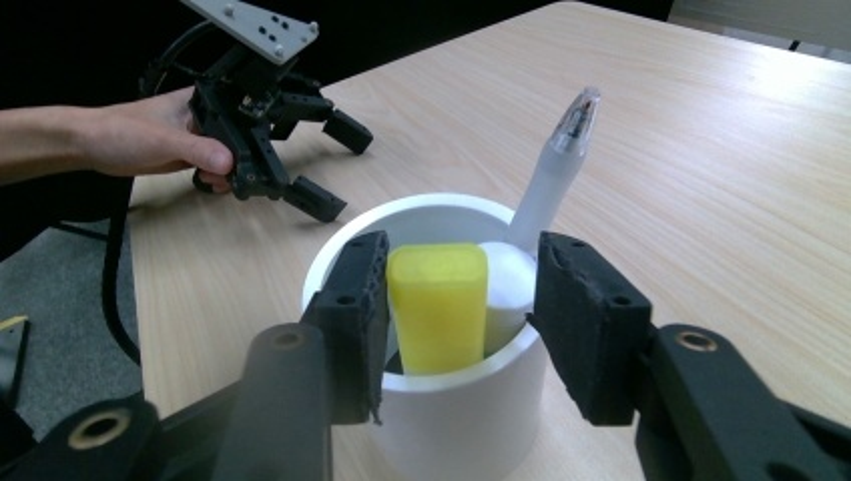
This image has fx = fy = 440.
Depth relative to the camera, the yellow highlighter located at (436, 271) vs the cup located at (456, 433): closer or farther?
Closer
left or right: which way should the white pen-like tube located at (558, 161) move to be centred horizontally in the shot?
Left
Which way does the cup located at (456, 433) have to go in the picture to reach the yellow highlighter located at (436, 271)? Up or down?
Up
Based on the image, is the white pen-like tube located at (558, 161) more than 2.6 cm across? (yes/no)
No
